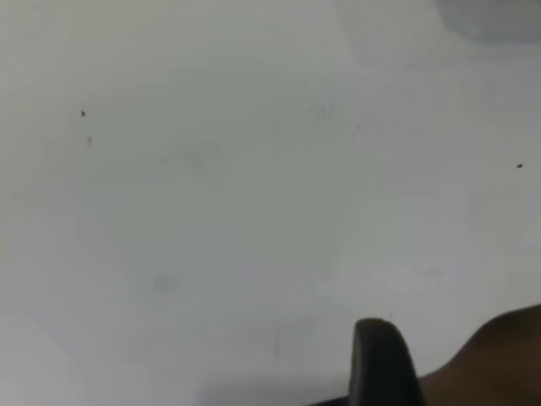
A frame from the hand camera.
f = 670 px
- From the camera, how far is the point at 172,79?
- 48.0 cm or so.
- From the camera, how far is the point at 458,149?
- 45.6 cm or so.
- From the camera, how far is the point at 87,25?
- 49.3 cm or so.
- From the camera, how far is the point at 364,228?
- 44.8 cm or so.
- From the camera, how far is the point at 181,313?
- 44.4 cm or so.
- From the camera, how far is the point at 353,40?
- 47.8 cm or so.
